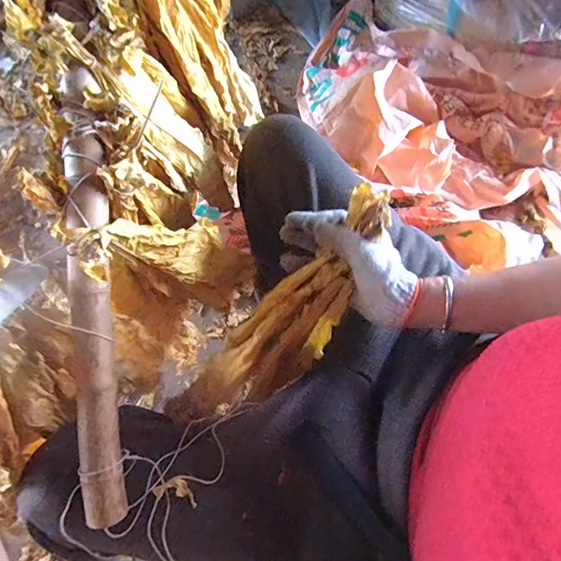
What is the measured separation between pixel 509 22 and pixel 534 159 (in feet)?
1.015

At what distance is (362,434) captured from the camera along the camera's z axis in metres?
0.428

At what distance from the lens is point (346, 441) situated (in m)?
0.427

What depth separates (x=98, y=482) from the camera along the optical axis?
0.354 meters

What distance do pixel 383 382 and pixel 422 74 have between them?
914mm

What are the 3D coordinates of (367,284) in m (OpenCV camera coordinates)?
(0.087, 0.004, 0.404)

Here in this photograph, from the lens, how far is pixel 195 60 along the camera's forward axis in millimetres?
519

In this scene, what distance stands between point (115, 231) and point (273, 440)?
10.53 inches

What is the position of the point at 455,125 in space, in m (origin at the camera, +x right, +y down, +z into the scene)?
(0.438, -0.388, 1.015)

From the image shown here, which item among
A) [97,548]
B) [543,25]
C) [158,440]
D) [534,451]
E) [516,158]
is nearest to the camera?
[534,451]

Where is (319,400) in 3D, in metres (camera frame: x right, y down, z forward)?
(0.044, 0.134, 0.454)

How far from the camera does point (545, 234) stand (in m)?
0.952

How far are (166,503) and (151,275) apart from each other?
23.5 cm

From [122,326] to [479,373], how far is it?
14.24 inches

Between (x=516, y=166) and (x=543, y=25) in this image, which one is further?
(x=516, y=166)

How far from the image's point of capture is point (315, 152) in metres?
0.528

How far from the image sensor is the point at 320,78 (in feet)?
3.591

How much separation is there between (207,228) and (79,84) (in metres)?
0.203

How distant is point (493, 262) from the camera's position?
0.745 m

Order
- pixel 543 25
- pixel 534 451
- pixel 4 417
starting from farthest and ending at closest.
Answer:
1. pixel 543 25
2. pixel 4 417
3. pixel 534 451

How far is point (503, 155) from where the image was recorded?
99.1 centimetres

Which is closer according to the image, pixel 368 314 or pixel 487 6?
pixel 368 314

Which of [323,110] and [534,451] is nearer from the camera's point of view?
[534,451]
